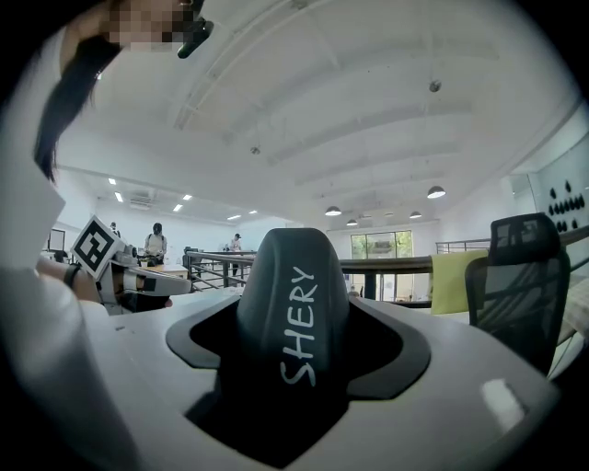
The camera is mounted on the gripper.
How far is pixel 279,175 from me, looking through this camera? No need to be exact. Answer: Maybe 4.6 m.
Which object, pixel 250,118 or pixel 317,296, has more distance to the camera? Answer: Pixel 250,118 sits farther back.
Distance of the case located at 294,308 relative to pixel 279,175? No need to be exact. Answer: Best guess: 4.9 m.
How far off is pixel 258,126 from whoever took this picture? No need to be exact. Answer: Its depth is about 2.6 m.
